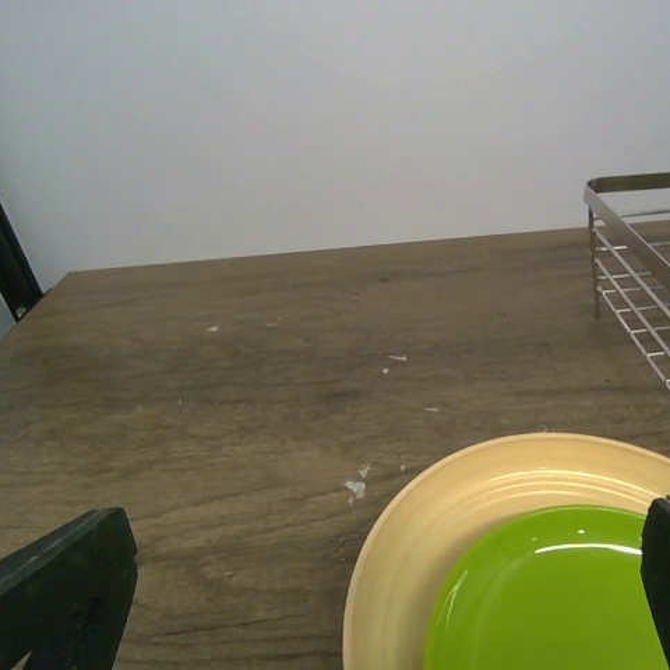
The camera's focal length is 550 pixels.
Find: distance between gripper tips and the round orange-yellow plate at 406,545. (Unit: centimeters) My estimate: 16.2 cm.
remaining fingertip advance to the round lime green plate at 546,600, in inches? About 3.5 in, forward only.
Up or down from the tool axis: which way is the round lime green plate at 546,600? Shift down.
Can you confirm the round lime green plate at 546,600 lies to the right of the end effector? Yep.
